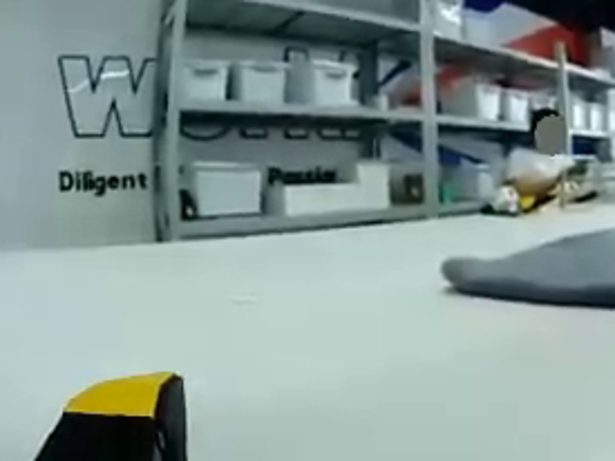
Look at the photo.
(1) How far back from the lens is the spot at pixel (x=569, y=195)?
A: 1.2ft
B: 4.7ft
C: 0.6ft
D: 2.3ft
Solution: B
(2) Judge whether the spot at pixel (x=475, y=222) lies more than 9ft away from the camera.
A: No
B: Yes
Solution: A
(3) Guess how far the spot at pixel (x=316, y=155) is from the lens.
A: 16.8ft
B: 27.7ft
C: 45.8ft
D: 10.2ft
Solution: D
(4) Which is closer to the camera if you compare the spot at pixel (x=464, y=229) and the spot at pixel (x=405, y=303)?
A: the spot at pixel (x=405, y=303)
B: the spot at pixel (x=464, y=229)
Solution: A
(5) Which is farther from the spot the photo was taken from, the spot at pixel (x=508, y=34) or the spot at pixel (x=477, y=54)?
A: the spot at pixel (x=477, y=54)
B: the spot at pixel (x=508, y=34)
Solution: B
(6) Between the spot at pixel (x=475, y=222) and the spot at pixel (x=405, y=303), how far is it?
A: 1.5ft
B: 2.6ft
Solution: B
